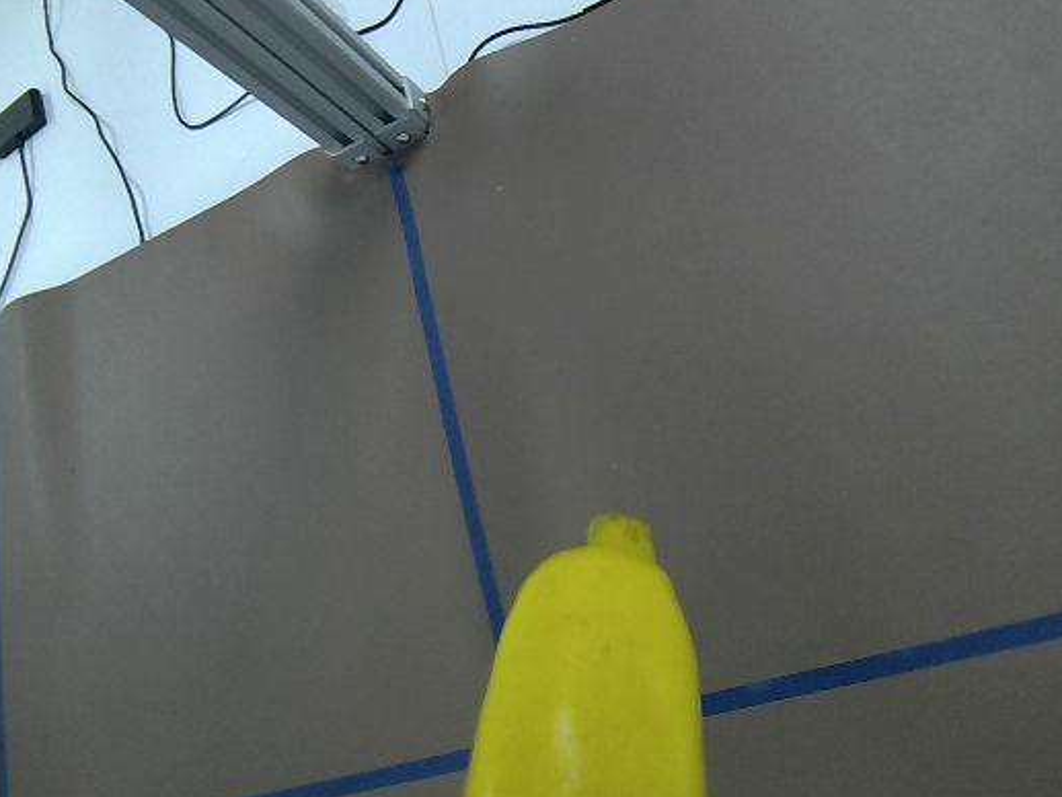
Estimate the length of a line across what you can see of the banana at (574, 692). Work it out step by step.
Actual span: about 3.3 cm
Endpoints: (487, 692), (699, 692)
Apparent span = 699 - 487 = 212 px
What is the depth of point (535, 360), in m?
0.542
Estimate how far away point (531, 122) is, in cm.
58.1
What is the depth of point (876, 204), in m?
0.475
